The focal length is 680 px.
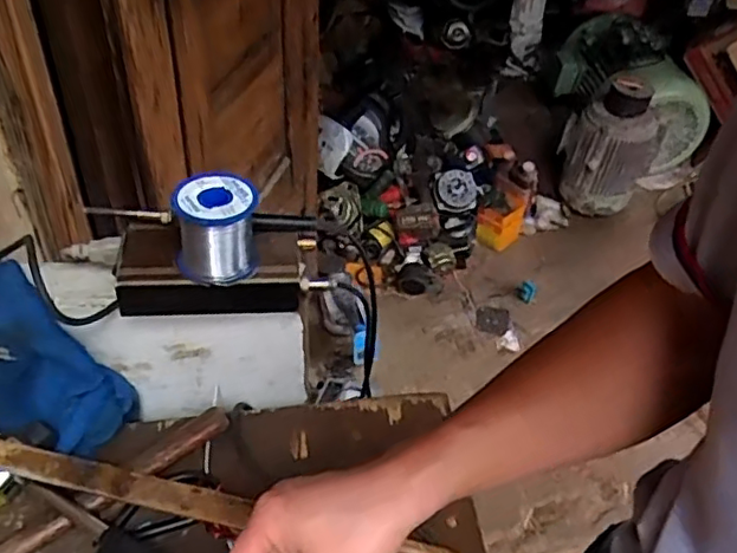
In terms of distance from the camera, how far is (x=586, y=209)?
1.645 m

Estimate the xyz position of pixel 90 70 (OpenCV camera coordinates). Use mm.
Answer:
(-298, -221, 714)

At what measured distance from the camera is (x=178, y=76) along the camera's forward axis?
783 millimetres

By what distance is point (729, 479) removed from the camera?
0.998 feet

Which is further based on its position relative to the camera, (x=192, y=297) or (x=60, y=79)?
(x=60, y=79)

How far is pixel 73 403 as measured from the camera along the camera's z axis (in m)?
0.559

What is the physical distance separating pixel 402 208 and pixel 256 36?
0.758 meters

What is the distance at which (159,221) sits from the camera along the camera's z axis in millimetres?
559

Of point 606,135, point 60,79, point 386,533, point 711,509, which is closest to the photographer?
point 711,509

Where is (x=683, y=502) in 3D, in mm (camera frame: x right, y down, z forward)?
(159, 114, 346)

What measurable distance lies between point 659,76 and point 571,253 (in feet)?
1.414

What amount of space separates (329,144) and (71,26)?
79.1 centimetres

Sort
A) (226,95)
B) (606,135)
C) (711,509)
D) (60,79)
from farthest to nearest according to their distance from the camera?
(606,135) > (226,95) > (60,79) > (711,509)

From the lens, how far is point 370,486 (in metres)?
0.385

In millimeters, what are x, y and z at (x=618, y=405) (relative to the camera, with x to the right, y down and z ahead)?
(150, 78, 410)

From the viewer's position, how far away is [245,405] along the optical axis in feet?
2.011

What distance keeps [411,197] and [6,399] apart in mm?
1152

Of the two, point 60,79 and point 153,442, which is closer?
point 153,442

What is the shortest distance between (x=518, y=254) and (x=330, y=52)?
659 mm

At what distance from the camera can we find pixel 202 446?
1.905ft

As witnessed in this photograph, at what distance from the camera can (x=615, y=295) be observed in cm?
43.0

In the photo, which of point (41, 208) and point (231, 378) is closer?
point (231, 378)

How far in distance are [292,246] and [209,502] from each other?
0.704ft
